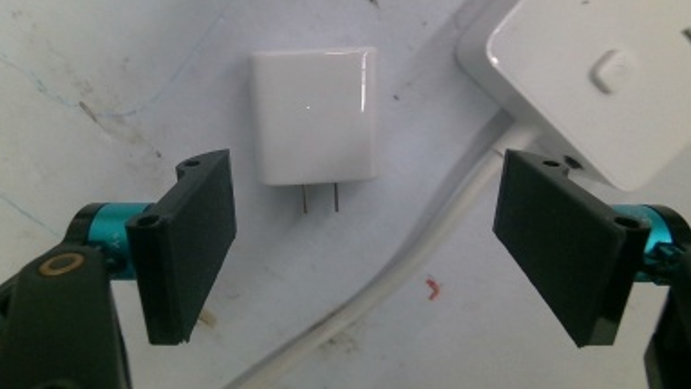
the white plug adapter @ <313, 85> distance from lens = 137 millimeters.
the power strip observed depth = 136 millimeters.
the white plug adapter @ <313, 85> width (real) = 42 millimeters.
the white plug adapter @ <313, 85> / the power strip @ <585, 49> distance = 95 millimeters.
